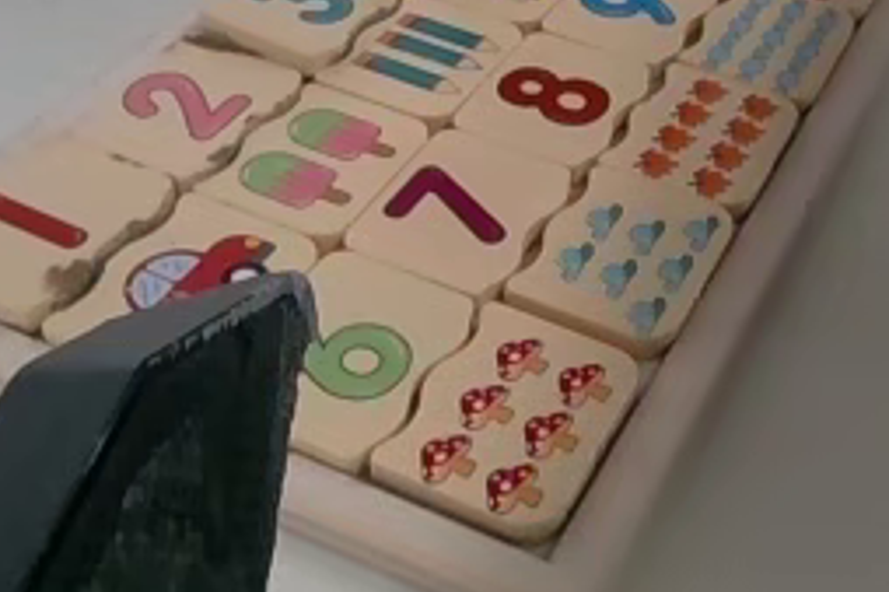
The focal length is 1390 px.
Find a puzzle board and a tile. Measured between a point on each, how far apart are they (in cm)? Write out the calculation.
Puzzle board: at (537, 120), depth ≈ 25.2 cm
Tile: at (516, 425), depth ≈ 19.7 cm
Offset in the image plane ≈ 4.5 cm
Depth offset = 25.2 − 19.7 = 5.5 cm
Straight-line distance = √(offset in the image plane² + depth offset²) = √(4.5² + 5.5²) = 7.1 cm
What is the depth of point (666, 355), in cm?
21.4
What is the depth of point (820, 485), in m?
0.200
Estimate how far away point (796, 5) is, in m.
0.291
